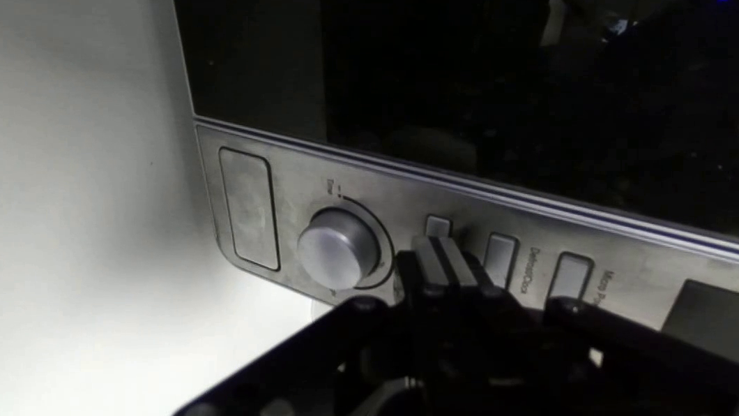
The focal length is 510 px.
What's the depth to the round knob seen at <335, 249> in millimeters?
184 millimeters
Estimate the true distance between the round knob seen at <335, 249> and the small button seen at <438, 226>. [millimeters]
40 millimeters
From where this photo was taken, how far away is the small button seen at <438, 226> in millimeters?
167 millimeters
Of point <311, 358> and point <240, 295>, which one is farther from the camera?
point <240, 295>
